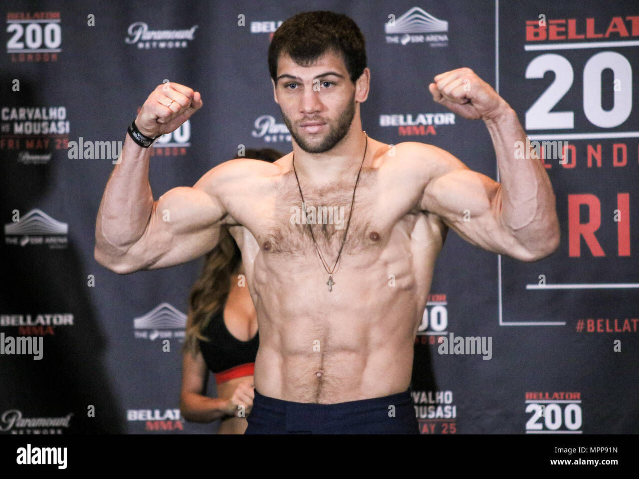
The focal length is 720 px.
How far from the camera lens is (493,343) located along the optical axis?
11.0ft

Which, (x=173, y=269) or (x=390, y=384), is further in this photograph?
(x=173, y=269)

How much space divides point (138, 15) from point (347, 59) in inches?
67.6

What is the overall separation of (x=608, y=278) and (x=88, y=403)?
8.34 feet

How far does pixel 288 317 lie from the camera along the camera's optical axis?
2.22 meters

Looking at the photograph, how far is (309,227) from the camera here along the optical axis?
2.26 metres

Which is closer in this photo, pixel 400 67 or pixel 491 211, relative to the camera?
pixel 491 211

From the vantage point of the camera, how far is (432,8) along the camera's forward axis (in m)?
3.38

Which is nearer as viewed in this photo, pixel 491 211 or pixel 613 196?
pixel 491 211

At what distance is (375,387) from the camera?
7.11 feet

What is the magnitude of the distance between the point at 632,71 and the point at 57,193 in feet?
9.13

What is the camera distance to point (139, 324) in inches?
138

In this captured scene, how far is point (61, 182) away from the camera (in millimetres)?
3523

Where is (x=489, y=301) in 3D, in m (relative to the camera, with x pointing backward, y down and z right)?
(-3.36, 0.29, 0.80)

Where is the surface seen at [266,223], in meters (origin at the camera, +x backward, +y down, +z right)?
(-2.28, -0.05, -0.17)

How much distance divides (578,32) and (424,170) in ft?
5.13

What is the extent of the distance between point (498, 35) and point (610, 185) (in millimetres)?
867

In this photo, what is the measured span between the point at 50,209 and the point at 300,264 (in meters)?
1.82

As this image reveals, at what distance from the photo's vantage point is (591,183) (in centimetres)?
331

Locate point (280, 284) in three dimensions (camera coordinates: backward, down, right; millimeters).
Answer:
(-2248, 141, -123)

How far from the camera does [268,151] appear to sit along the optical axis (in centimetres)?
309
